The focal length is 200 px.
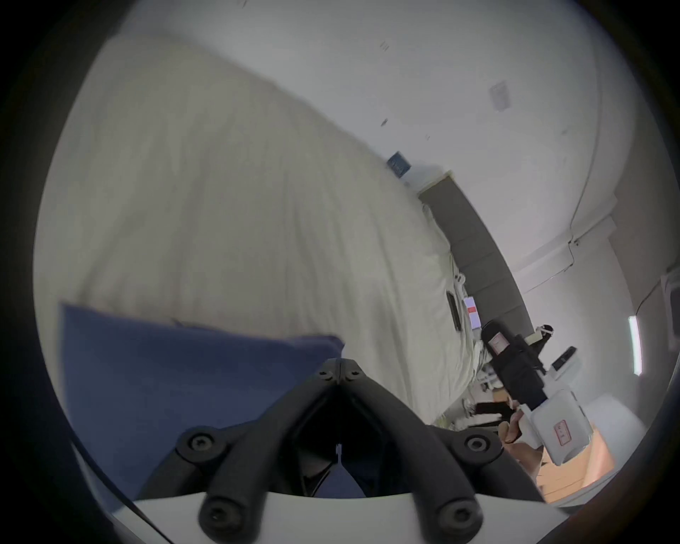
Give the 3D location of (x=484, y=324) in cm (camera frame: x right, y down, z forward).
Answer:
(71.8, 25.9, 81.9)

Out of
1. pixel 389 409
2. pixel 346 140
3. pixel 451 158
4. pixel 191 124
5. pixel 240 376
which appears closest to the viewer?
pixel 389 409

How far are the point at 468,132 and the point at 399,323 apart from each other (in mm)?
1386

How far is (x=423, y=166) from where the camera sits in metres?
1.196

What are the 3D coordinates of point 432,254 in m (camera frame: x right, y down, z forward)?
(0.372, -0.074, 0.762)

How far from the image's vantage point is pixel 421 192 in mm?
1296

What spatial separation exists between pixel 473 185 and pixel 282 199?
1794 millimetres

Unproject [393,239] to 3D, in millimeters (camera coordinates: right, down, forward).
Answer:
(140, -88, 516)

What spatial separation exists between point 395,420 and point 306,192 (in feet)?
1.066

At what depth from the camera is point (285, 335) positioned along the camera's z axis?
0.613 feet

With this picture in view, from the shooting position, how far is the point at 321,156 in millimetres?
429

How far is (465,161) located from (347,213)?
1.395 metres

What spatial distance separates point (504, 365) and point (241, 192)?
376mm

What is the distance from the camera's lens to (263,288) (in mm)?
190

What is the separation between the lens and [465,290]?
3.056ft

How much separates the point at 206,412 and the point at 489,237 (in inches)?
50.05

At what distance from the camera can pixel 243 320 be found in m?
0.162

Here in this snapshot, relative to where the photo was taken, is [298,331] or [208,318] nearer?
[208,318]

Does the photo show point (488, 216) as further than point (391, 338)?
Yes

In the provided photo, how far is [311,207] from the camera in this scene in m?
0.306

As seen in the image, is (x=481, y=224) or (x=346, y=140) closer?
(x=346, y=140)

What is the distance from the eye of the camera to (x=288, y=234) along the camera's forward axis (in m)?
0.245

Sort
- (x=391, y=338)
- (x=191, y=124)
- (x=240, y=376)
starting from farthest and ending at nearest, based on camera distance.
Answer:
(x=391, y=338), (x=191, y=124), (x=240, y=376)
